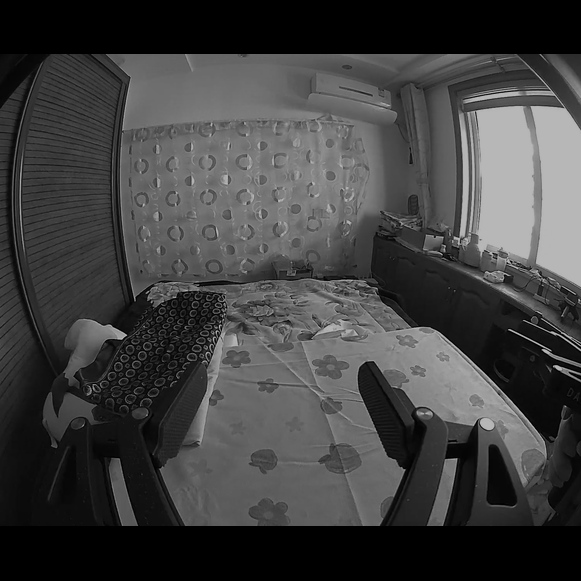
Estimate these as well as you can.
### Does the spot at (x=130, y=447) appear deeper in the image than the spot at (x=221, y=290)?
No

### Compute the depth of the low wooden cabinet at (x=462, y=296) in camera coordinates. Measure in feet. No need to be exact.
4 ft

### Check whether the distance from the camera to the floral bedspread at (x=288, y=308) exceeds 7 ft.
No

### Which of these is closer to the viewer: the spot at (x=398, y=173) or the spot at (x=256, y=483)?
The spot at (x=256, y=483)

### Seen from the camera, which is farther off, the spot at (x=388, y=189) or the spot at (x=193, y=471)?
The spot at (x=388, y=189)

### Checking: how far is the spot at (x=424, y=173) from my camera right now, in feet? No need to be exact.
6 ft

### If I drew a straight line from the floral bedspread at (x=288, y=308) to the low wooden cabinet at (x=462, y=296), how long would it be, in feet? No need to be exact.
4 ft

